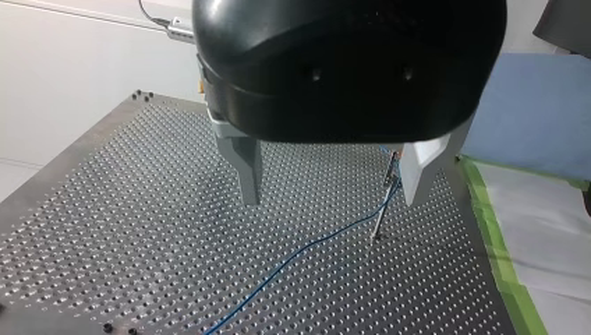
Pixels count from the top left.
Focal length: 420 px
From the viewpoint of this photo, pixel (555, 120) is 1.23 m away.
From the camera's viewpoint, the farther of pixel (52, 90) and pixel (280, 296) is pixel (52, 90).
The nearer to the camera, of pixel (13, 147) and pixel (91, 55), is pixel (91, 55).
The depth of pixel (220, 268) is 0.61 m.
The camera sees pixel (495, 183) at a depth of 0.97 m.
